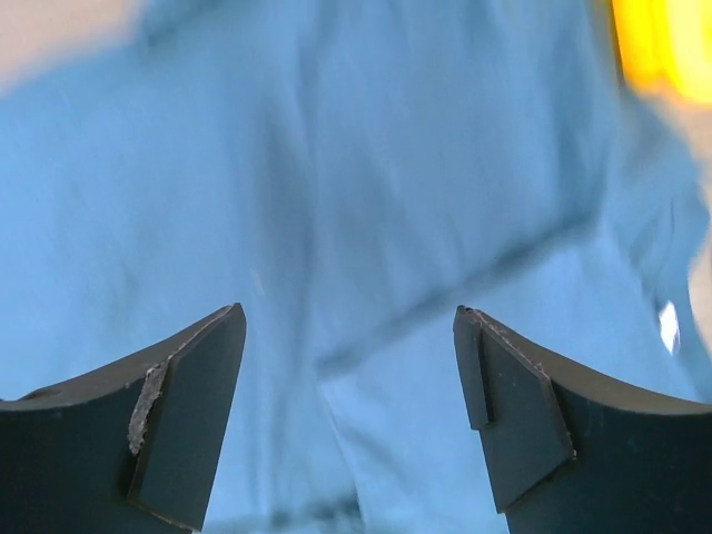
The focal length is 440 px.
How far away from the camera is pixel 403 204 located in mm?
240

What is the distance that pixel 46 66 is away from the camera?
0.241 meters

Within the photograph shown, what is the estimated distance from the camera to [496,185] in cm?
23.6

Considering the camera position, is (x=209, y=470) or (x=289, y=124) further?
(x=289, y=124)

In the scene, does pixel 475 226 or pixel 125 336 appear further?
pixel 125 336

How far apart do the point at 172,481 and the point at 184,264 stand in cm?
17.6

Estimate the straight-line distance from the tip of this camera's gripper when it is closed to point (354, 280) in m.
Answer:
0.099

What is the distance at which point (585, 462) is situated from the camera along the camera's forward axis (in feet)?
0.225

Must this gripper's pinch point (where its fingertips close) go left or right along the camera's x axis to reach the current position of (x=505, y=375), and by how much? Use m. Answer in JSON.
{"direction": "right", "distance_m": 0.039}

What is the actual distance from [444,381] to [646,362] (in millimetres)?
115

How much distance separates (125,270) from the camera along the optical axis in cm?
25.5

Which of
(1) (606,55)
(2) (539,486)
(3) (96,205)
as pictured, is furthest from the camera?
(3) (96,205)

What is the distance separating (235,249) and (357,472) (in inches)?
5.97

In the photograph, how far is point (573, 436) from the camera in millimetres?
73

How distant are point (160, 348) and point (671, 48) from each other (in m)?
0.223

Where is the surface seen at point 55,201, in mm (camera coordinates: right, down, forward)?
(-176, -38, 251)

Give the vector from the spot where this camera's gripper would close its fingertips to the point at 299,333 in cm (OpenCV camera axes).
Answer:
(-3.1, 2.1, 10.5)

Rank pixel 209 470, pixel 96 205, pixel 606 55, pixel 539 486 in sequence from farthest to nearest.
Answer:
pixel 96 205 → pixel 606 55 → pixel 209 470 → pixel 539 486

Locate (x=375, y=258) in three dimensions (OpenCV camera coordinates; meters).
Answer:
(0.010, -0.004, 0.246)

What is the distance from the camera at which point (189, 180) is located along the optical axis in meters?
0.245

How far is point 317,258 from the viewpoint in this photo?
0.812 feet

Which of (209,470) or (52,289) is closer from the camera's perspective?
(209,470)

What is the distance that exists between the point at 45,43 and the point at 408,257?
23.4 centimetres

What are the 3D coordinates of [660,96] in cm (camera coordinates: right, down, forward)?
(15.7, -8.8, 22.3)

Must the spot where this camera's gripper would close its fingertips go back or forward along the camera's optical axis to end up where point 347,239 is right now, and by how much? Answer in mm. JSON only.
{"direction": "forward", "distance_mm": 96}

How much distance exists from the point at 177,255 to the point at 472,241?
6.63 inches

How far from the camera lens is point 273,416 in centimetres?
26.2
